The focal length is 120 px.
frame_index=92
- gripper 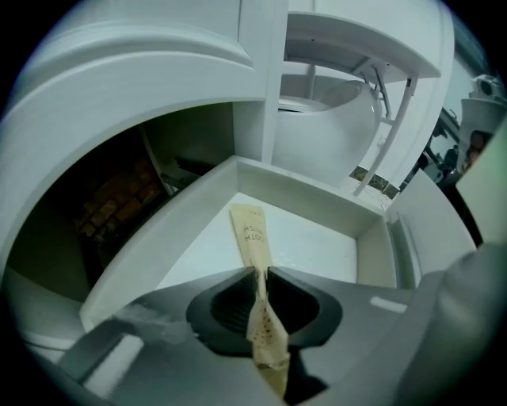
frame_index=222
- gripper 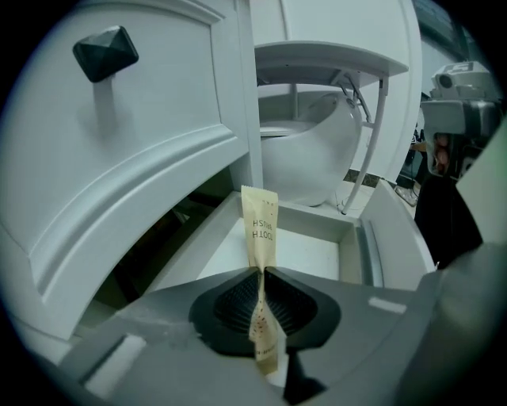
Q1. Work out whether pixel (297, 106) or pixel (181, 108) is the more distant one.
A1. Pixel (297, 106).

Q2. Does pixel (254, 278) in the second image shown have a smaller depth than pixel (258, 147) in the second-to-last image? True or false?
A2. True.

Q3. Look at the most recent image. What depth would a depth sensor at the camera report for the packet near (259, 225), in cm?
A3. 12.5 centimetres.

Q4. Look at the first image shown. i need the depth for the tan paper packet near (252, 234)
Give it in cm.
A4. 13.9 centimetres.

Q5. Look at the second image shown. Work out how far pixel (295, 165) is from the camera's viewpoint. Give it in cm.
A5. 48.2 centimetres.

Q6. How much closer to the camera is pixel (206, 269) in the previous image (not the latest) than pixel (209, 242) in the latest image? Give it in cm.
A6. 5.8 centimetres.

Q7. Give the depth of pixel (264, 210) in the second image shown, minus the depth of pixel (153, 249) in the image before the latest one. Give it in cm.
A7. 4.9 centimetres.

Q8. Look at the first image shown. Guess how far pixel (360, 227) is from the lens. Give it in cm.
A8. 13.2 centimetres.

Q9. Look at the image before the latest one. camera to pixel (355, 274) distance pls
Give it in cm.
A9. 11.4 centimetres.

